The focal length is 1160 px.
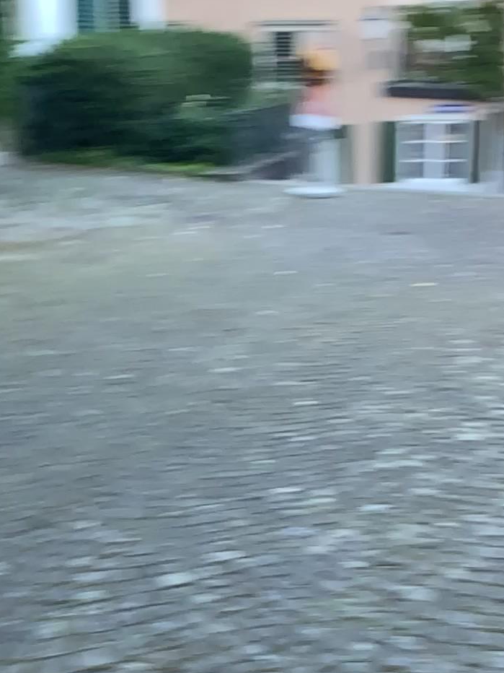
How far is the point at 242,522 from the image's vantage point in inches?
152

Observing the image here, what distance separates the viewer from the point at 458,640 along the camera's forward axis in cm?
298

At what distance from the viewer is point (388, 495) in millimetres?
4146

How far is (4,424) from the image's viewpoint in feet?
16.2

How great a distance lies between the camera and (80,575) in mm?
3409

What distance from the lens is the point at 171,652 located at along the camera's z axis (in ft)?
9.57
